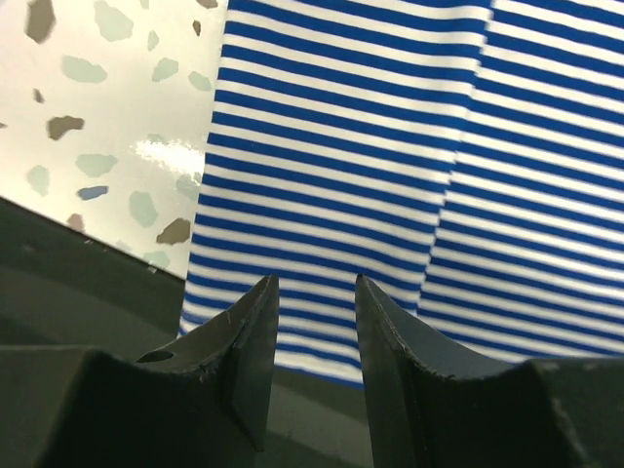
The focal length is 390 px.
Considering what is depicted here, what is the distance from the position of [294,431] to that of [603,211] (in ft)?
0.666

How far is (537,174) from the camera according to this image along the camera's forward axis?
0.185 m

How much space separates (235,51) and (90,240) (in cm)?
12.2

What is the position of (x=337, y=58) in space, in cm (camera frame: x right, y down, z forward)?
(0.8, -8.2, 17.4)

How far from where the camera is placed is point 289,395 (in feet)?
0.713

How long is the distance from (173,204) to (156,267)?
0.119 ft

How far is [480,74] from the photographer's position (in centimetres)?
17.4

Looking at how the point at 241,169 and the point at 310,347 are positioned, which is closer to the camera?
the point at 241,169

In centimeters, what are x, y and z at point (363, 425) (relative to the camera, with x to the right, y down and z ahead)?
(2.5, 10.8, 22.1)

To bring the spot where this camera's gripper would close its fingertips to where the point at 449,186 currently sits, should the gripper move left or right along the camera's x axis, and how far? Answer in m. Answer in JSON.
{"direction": "right", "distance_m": 0.065}

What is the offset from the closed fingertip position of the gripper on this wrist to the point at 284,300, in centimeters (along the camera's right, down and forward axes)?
(-1.8, 1.5, 5.6)

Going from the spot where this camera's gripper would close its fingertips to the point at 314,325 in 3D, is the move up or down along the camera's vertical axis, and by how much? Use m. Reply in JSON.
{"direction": "down", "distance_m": 0.028}

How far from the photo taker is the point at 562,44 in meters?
0.169

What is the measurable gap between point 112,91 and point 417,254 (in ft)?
0.555

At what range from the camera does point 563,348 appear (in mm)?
209

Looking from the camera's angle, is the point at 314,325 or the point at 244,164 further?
the point at 314,325

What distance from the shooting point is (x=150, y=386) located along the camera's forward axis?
44mm

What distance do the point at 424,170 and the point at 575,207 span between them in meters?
0.078

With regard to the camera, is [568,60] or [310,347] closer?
[568,60]

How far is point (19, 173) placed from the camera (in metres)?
0.193

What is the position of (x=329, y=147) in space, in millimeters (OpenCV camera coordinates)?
(4, -44, 184)

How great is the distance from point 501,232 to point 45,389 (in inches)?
7.81

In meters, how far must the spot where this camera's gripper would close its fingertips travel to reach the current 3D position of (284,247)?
0.054

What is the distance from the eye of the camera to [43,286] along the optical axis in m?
0.204

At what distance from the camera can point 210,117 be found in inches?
7.20
